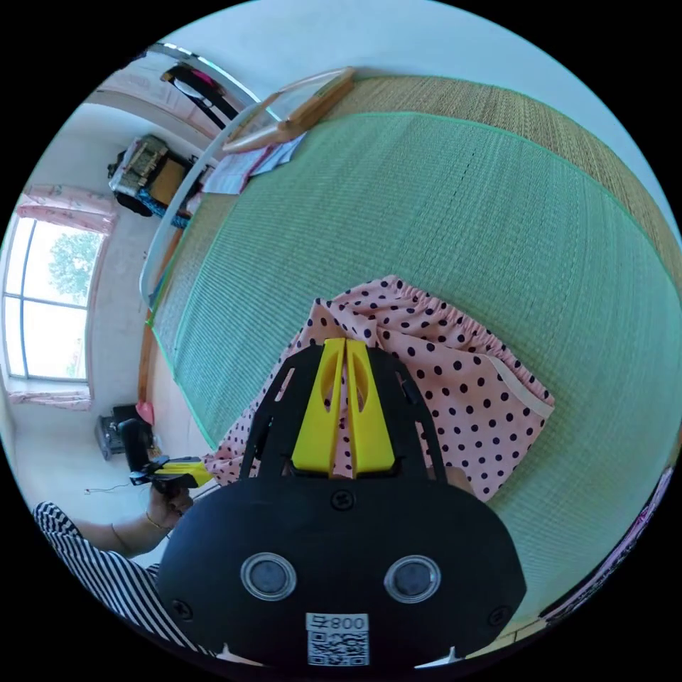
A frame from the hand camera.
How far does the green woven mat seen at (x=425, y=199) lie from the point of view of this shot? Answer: Roughly 24.7 centimeters from the viewpoint.
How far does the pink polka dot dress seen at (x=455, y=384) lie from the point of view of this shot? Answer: Roughly 21.1 centimeters from the viewpoint.
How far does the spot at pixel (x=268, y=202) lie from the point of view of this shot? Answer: Roughly 40.0 centimeters from the viewpoint.
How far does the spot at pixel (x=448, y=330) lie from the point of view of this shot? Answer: Roughly 21.9 centimeters from the viewpoint.
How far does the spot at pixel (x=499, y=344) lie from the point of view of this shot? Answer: Roughly 19.4 centimeters from the viewpoint.
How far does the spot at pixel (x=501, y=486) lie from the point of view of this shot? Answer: Roughly 17.8 centimeters from the viewpoint.
